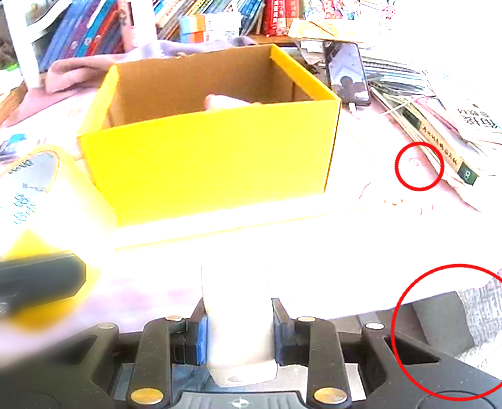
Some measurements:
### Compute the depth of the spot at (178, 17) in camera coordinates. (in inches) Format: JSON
{"result_in": 27.2}

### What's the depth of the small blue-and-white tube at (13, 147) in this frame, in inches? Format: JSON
{"result_in": 16.2}

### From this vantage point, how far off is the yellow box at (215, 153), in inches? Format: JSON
{"result_in": 11.2}

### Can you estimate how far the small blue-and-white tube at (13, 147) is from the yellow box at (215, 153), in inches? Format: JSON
{"result_in": 15.5}

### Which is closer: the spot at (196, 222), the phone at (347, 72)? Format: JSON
{"result": "spot at (196, 222)"}

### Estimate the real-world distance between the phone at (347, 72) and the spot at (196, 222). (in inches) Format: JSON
{"result_in": 16.5}

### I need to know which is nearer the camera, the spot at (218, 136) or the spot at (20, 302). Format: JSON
{"result": "spot at (20, 302)"}

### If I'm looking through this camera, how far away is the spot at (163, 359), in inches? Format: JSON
{"result_in": 2.6}

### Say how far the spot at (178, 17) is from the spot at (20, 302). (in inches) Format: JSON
{"result_in": 31.9}

